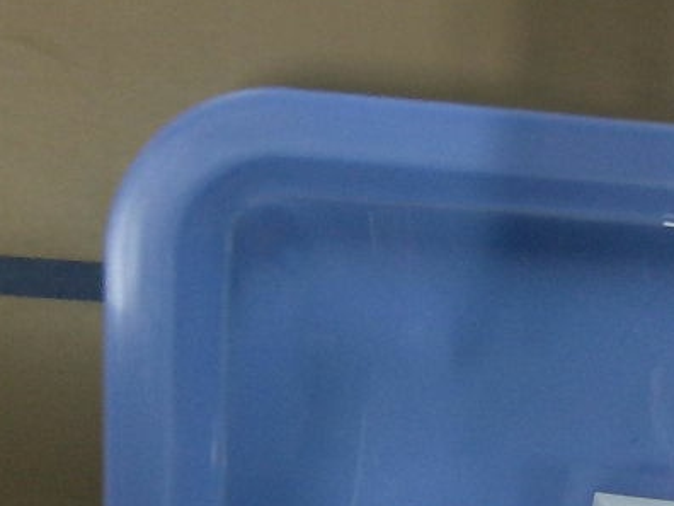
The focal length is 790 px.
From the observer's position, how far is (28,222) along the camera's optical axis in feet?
0.71

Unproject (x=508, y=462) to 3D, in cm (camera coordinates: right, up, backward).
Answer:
(5.1, -6.3, -23.1)

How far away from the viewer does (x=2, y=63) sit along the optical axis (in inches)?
8.34

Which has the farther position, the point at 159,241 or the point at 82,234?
the point at 82,234

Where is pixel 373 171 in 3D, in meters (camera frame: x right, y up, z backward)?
(0.009, 0.020, -0.197)

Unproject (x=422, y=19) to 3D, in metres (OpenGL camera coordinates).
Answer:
(0.024, 0.063, -0.216)

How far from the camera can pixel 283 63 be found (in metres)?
0.22

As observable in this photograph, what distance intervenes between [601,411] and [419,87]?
0.11 metres

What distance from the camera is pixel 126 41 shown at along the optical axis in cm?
21.3

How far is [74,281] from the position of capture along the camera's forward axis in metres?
0.22

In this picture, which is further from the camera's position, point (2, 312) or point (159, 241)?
point (2, 312)

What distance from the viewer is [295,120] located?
18.9 centimetres

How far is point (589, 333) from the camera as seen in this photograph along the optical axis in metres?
0.23

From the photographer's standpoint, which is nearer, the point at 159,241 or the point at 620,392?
the point at 159,241

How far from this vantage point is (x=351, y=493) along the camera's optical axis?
9.03 inches

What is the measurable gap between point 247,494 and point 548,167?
0.12 m

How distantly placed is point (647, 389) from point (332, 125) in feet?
0.41

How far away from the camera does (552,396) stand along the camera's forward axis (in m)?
0.23

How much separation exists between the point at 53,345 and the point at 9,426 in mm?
26

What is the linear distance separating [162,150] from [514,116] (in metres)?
0.09

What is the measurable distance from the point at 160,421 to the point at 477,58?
12.8 centimetres
